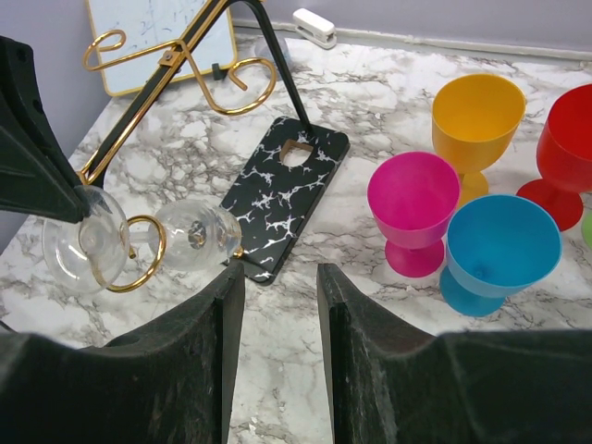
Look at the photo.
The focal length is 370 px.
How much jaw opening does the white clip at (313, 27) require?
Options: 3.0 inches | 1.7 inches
1.7 inches
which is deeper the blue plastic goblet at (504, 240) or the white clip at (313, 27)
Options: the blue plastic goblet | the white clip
the white clip
